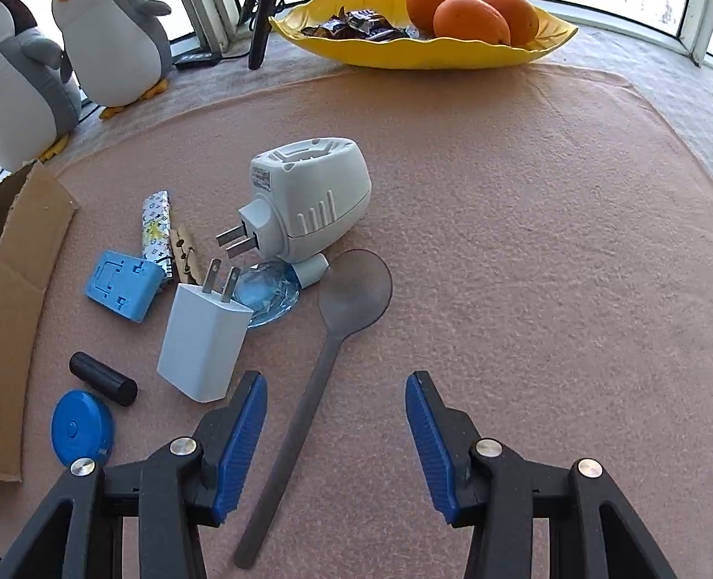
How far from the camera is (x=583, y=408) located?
139mm

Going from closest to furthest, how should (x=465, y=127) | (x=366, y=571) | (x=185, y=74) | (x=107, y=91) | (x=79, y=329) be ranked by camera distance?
(x=366, y=571) → (x=79, y=329) → (x=465, y=127) → (x=107, y=91) → (x=185, y=74)

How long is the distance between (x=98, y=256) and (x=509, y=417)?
0.29 metres

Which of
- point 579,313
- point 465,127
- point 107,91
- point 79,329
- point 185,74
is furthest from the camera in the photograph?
point 185,74

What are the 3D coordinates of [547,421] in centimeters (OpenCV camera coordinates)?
(8.9, 6.1, 14.0)

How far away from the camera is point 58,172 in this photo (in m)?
0.29

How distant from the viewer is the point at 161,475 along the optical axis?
0.205 ft

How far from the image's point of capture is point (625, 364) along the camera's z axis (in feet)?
0.47

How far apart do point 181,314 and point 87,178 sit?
257 mm

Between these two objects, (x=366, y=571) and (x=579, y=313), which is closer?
(x=366, y=571)

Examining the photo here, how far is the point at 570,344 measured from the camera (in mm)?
155

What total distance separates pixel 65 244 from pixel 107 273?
96mm

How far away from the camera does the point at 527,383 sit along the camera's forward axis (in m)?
0.15

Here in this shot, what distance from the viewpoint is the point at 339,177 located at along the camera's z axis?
6.19 inches

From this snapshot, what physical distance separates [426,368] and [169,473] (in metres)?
0.12

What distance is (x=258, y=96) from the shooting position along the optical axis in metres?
0.28

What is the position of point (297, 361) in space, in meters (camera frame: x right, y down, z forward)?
(-0.028, 0.035, 0.167)

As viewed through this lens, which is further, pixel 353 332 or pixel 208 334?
pixel 353 332

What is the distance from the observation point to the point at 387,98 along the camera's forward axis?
0.845ft

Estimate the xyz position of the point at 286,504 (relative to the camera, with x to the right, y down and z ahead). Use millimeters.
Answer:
(-30, 96, 134)

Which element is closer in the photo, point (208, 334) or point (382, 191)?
point (208, 334)

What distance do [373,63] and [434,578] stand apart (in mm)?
339

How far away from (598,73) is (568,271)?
29.7 cm
